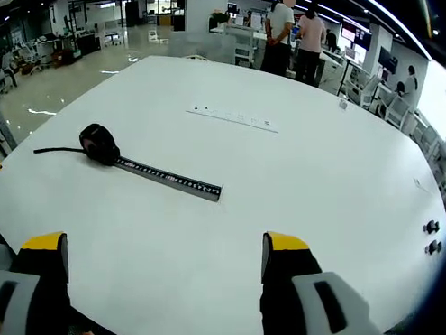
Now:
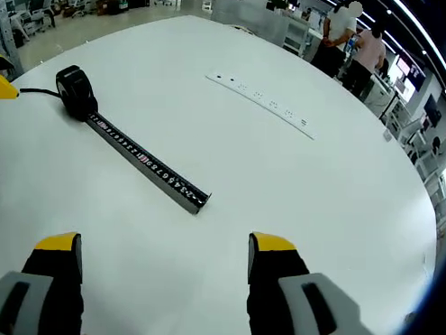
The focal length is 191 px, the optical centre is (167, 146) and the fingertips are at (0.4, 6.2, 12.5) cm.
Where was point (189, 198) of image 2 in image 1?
[211, 192]
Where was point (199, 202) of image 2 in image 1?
[217, 192]
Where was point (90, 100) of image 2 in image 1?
[115, 149]
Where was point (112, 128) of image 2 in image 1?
[138, 165]
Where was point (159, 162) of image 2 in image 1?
[182, 177]
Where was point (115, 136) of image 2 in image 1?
[144, 170]
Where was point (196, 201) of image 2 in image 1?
[216, 192]
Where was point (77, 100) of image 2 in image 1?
[106, 151]
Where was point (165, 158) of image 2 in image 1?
[184, 173]
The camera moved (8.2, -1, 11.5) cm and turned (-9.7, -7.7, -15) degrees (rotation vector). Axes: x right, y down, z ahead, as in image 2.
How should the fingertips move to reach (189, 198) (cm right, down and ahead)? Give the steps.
In image 1: (211, 192)
Lens distortion: small
Without the rotation = (211, 192) rotated by (9.7, 7.7, 15) degrees = (227, 173)
Parallax in x = 227 - 189 = 38 px
Pixels from centre = 227 - 167 = 60 px
Depth = (focal length * move right - pixels from centre * move ahead) / parallax = (191 * 8.2 - 60 * 11.5) / 38 = (1566.2 - 690) / 38 = 876.2 / 38 = 23.1 cm
Right of the camera ~ 2.7 cm
Down from the camera ~ 6.5 cm
From the fingertips = (right, down, depth) - fingertips = (2.7, 6.5, 23.1) - (0.4, 6.2, 12.5) = (2.3, 0.3, 10.6) cm
Would the fingertips close on that exact spot? no
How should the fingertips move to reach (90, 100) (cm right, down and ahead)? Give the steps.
In image 1: (115, 149)
Lens distortion: too large to triangulate
Depth by eye ~ 30.0 cm
Right of the camera ~ -13.1 cm
Down from the camera ~ -7.8 cm
From the fingertips = (right, down, depth) - fingertips = (-13.1, -7.8, 30.0) - (0.4, 6.2, 12.5) = (-13.5, -14.0, 17.5) cm
Would the fingertips close on that exact spot? no
